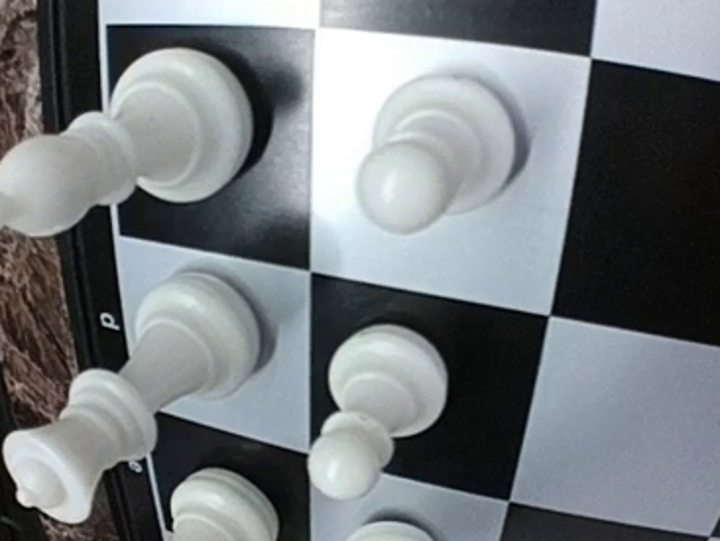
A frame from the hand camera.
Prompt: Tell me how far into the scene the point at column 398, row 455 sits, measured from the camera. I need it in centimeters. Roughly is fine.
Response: About 10 centimeters.

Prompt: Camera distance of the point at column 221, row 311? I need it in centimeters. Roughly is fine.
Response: About 9 centimeters.

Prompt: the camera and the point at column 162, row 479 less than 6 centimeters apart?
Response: No.

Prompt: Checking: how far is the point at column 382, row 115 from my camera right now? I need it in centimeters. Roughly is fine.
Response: About 7 centimeters.

